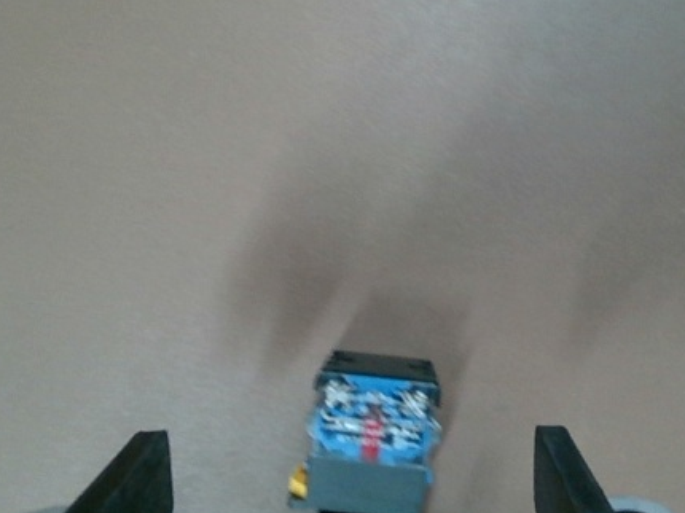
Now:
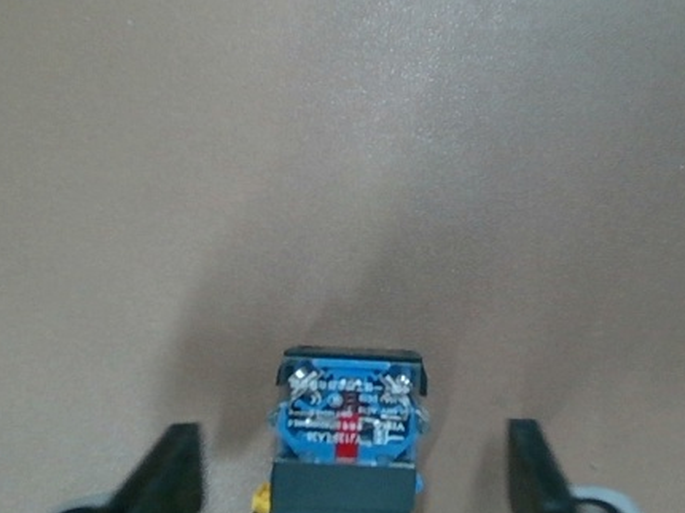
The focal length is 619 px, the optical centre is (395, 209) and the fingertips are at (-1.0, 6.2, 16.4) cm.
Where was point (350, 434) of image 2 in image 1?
[373, 439]
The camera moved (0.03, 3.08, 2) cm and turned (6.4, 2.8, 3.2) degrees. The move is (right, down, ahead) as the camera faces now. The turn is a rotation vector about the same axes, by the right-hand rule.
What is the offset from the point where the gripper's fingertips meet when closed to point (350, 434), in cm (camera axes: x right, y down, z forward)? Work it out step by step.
Same point in image 1: (373, 439)
Lens distortion: small
With the camera's turn undone = (373, 439) rotated by (-6.4, -2.8, -3.2) degrees = (356, 524)
Disparity in y = 524 - 434 = 90 px
Pixels from centre = 524 - 209 = 315 px
Depth = (focal length · move down - pixels from centre · move ahead) / disparity = (619 · 3.08 - 315 · 2) / 90 = (1906.52 - 630) / 90 = 1276.52 / 90 = 14.2 cm
Right of the camera = (x - centre x) · depth / focal length = (350 - 395) · 14.2 / 619 = -1.0 cm
Down from the camera = (y - centre y) · depth / focal length = (434 - 209) · 14.2 / 619 = 5.2 cm
From the fingertips = (right, down, depth) - fingertips = (-1.0, 5.2, 14.2) - (-1.0, 6.2, 16.4) = (0.0, -1.0, -2.2) cm
Between the fingers? maybe
